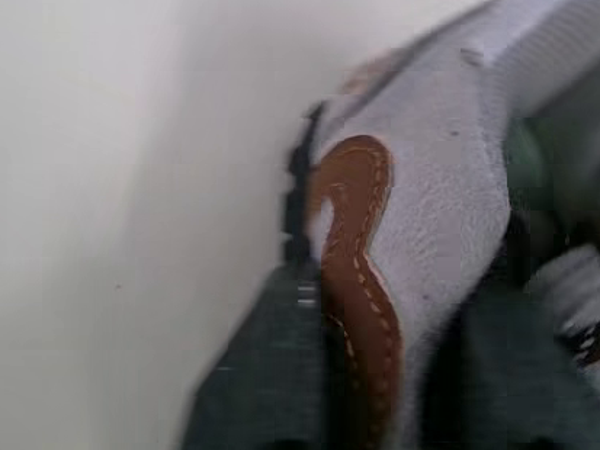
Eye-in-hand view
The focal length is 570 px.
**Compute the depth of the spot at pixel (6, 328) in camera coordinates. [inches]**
3.9 in

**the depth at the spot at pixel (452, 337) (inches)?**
2.7 in

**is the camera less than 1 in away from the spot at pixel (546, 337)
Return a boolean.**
False

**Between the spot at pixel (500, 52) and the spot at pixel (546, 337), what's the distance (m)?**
0.038 m

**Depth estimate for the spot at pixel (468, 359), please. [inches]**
2.5 in

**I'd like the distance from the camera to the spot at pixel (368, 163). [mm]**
78 mm

